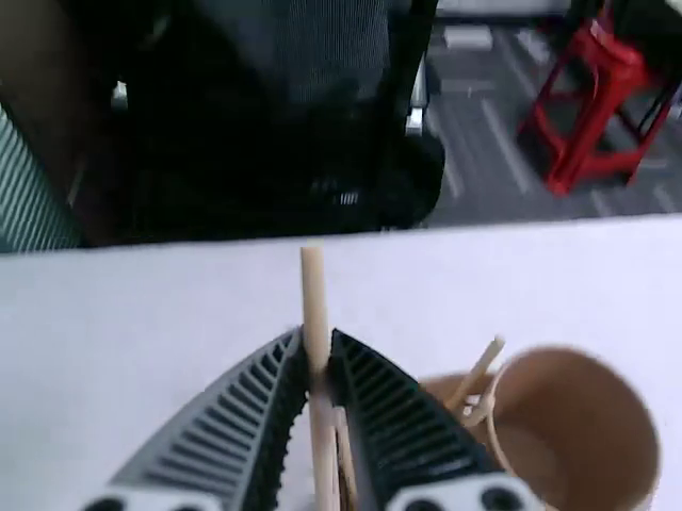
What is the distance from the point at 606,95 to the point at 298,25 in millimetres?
1183

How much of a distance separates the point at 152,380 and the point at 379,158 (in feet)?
1.825

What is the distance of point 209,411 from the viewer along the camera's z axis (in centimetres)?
9.7

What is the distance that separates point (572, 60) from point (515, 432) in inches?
77.03

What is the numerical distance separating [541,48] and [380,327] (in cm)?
219.3

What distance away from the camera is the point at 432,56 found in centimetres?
208.9

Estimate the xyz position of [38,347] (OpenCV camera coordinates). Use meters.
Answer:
(-0.255, 0.077, 0.408)

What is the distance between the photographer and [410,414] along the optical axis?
0.097 m

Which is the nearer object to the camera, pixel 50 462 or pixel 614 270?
pixel 50 462

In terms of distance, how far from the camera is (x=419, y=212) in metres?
1.019

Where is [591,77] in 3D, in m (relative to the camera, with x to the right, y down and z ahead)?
(0.763, -0.547, 1.472)

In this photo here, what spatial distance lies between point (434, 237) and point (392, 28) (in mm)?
325

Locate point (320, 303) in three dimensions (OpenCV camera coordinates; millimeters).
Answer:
(-5, 12, 125)

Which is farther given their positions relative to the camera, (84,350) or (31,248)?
(31,248)

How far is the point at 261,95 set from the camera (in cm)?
72.1

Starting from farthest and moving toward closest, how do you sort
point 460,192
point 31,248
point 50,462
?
point 460,192 → point 31,248 → point 50,462

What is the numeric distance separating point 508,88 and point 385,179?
4.493 ft

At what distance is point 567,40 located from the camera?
222.6cm

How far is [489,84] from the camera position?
6.546 ft

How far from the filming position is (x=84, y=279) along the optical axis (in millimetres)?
452

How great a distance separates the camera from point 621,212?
5.266 feet

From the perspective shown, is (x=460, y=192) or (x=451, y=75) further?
(x=451, y=75)

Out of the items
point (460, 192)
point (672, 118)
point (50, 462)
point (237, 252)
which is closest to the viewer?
point (50, 462)
